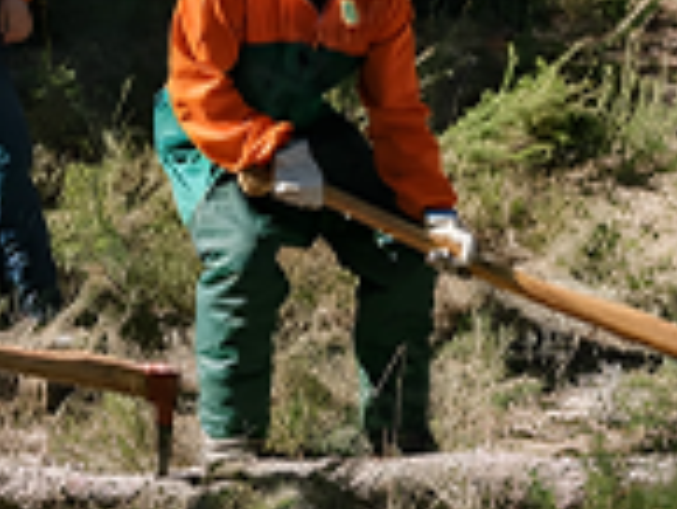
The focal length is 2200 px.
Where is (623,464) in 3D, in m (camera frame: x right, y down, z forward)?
(0.49, 0.37, 3.99)

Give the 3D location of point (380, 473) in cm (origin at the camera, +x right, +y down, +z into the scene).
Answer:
(8, 43, 438)

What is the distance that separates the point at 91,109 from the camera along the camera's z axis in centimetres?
779

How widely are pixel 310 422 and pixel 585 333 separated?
128 centimetres

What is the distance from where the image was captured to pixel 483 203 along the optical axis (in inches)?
276

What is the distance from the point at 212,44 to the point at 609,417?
1.49 meters

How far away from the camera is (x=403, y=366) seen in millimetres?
4932

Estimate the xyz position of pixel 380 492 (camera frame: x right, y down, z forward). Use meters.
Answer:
(0.08, 0.46, 4.36)

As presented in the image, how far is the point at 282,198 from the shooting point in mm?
4725

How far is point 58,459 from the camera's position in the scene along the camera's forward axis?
4.96 m

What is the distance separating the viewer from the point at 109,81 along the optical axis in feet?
26.3

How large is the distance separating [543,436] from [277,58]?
122cm

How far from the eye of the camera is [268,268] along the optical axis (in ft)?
15.7

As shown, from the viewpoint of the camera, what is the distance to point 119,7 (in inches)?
340

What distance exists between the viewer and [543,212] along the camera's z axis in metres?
7.01
